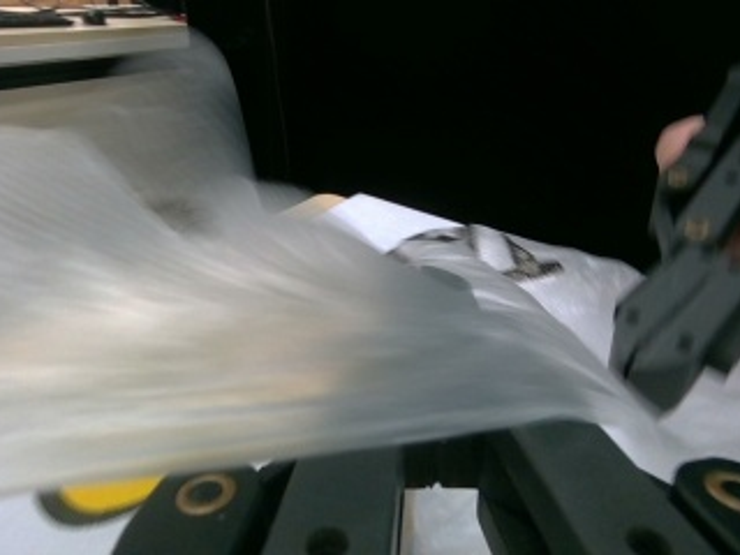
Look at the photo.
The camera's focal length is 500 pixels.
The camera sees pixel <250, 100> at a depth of 1.327 meters.
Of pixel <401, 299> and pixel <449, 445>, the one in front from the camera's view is pixel <449, 445>.
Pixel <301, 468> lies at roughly 0.057 meters from the camera.
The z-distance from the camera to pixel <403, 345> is 0.088 meters.
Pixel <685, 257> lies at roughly 0.131 meters from the camera.
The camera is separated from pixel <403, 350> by 0.086 meters.
